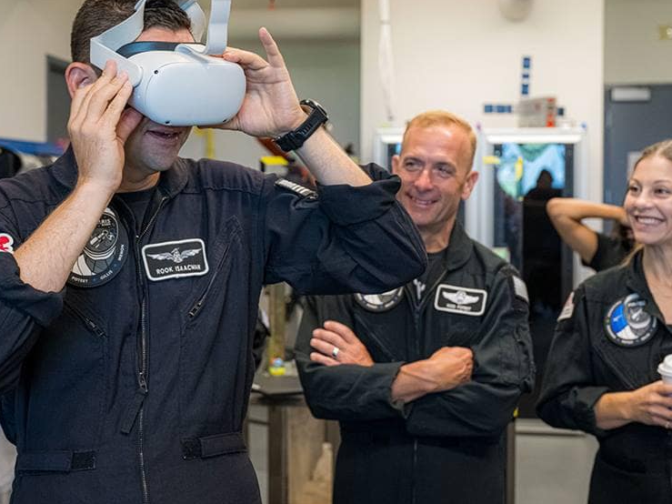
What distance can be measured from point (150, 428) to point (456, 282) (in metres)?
1.07

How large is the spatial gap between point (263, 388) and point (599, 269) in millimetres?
1738

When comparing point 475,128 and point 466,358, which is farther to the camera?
point 475,128

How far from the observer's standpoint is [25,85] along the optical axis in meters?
5.77

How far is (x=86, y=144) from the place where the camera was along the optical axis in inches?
49.5

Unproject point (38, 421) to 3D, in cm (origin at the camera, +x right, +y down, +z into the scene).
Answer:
(-41, 24, 132)

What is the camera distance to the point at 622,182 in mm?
6788

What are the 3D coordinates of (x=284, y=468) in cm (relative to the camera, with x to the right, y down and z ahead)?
(-17, 70, 307)

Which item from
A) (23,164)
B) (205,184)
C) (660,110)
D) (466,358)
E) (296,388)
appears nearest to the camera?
(205,184)

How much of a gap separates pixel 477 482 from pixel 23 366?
1156mm

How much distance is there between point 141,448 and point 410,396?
88 cm

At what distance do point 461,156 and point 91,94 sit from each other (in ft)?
3.81

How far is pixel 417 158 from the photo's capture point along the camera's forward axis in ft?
7.35

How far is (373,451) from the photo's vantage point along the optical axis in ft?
7.05

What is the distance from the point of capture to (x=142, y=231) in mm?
1398

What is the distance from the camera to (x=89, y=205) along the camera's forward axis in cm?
124

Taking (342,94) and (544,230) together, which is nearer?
(544,230)

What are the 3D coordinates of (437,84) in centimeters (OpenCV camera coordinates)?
(66, -109, 608)

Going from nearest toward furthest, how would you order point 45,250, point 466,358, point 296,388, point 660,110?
point 45,250 → point 466,358 → point 296,388 → point 660,110

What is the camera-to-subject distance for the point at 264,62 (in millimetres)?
1411

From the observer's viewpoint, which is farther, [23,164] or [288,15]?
[288,15]

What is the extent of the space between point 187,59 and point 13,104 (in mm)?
4702

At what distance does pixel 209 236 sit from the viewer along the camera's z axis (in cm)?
144
